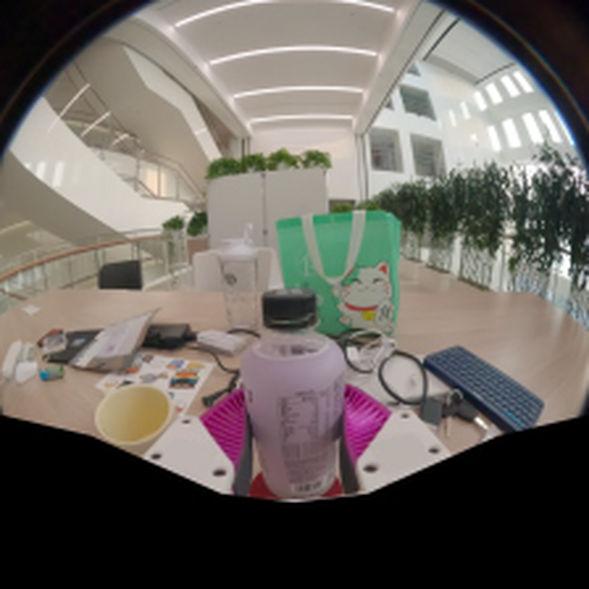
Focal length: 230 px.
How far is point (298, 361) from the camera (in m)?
0.092
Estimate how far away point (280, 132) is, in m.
5.909
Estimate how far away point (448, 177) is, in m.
2.340
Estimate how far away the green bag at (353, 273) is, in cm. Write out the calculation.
Real span: about 24.1 cm
Opposite edges: (282, 273), (398, 273)
Span in pixels = 398 - 282 = 116 px
Depth = focal length * real span / span in pixels = 230 * 24.1 / 116 = 47.8 cm
